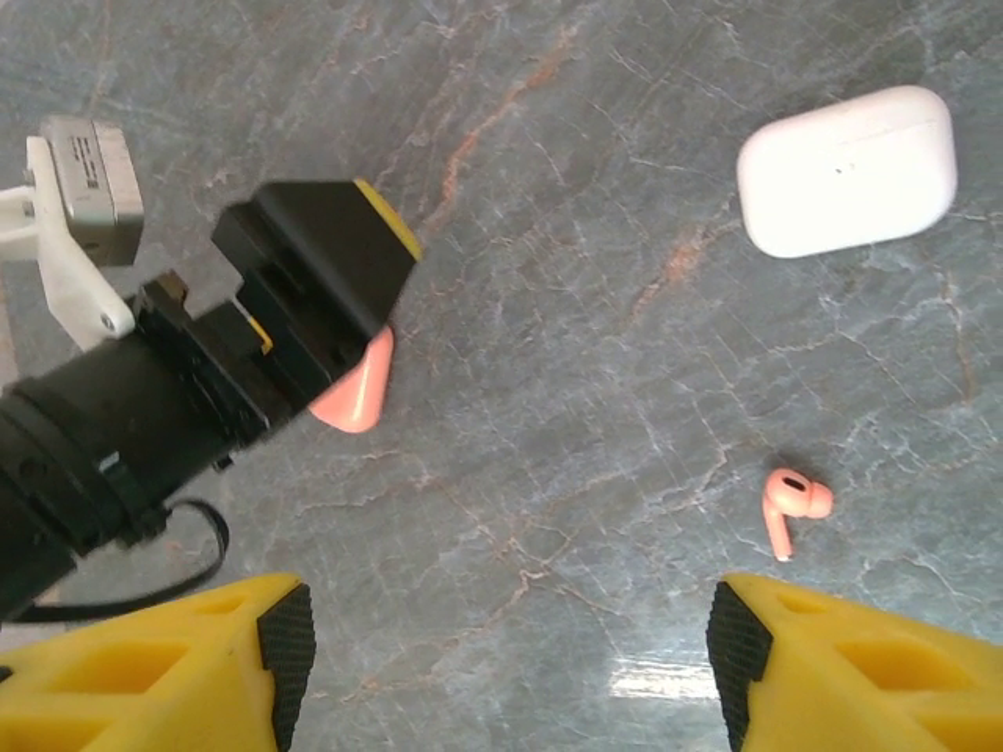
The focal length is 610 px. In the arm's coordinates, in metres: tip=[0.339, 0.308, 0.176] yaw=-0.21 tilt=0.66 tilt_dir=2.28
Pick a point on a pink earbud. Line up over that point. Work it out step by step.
Pink earbud: pixel (792, 494)
Where the gripper would land: (732, 441)
Gap right in the picture ≈ 0.022 m
Gap up in the picture ≈ -0.014 m
Picture right, in the arm's axes = (cos(yaw), sin(yaw)) = (cos(-0.21), sin(-0.21)) = (0.978, -0.208)
Picture up, in the arm's axes = (-sin(yaw), cos(yaw)) = (0.208, 0.978)
Move = gap right × picture right + gap up × picture up = 0.022 × (0.978, -0.208) + (-0.014) × (0.208, 0.978) = (0.019, -0.018) m
Target = tip + move = (0.339, 0.308) + (0.019, -0.018) = (0.358, 0.290) m
Distance to move = √(0.019² + (-0.018)²) = 0.026 m
Lined up already (within 0.02 m)? 0.026 ≥ 0.02, so no
